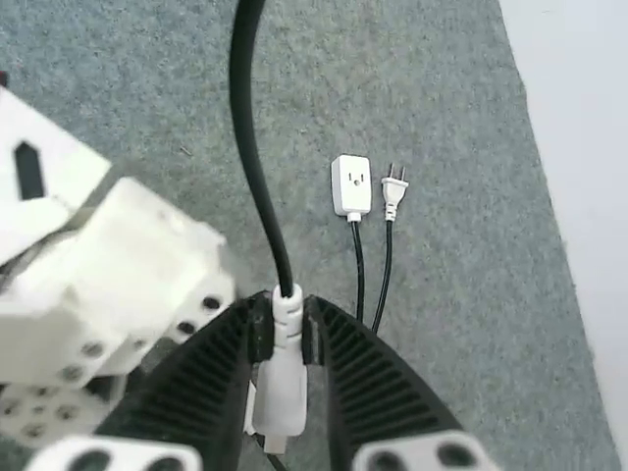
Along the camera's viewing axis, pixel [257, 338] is 0.117 m out.
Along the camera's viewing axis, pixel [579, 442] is 0.461 m out.
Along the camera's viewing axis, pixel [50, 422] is 0.120 m out.
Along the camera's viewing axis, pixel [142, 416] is 0.080 m out.
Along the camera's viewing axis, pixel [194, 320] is 0.126 m out.
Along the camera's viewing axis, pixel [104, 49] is 0.330 m out.
